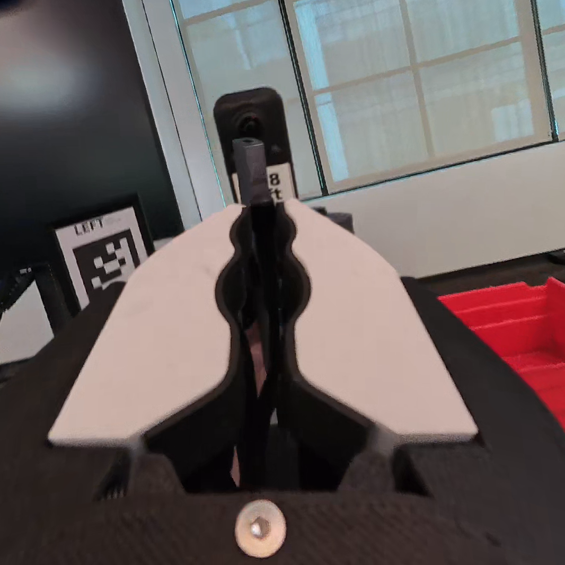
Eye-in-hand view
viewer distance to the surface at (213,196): 2.944 m
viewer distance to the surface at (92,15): 1.298 m
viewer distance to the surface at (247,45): 2.709 m
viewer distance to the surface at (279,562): 0.052 m
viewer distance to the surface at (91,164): 1.458 m
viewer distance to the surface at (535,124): 2.784 m
